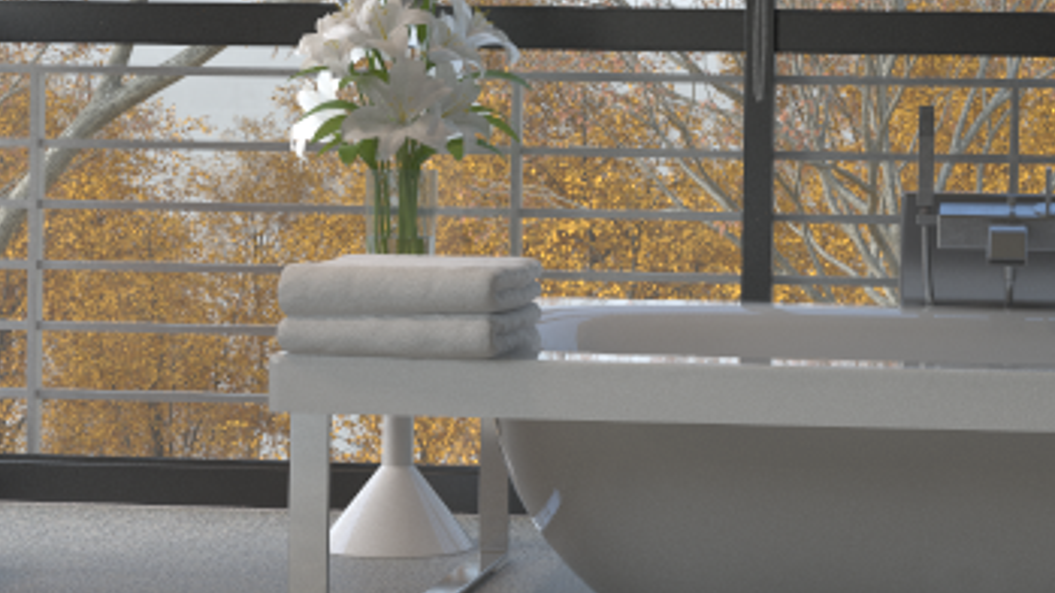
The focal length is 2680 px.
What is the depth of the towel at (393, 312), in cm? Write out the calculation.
Endpoints: (279, 306), (540, 309)
Actual size ≈ 38.0 cm
Size in the image = √((540 - 279)² + (309 - 306)²) = 261 px
Distance = focal length · actual size / size in the image = 2680 · 38.0 / 261 = 390.2 cm
